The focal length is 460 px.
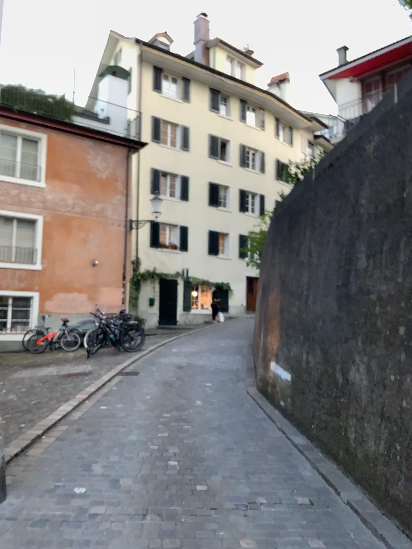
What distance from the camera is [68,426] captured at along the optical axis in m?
4.70

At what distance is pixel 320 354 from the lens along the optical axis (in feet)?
14.6

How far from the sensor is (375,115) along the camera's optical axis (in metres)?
3.77

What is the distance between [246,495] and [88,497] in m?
1.09

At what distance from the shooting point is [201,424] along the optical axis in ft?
15.9

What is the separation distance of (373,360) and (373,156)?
1.63m

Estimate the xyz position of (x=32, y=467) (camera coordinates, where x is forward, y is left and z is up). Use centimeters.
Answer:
(358, 134, -154)

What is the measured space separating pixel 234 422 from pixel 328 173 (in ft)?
9.23

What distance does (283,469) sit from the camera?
3.73 meters

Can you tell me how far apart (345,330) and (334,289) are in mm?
454

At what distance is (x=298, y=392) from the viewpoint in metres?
4.88

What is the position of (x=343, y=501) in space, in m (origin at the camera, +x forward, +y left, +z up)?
(3.18, -0.95, -1.61)

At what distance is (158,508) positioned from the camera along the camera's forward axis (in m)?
2.98

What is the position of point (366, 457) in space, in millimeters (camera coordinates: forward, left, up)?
(3254, -1140, -1327)

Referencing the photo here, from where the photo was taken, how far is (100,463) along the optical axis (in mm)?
3703

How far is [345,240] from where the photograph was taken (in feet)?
13.6
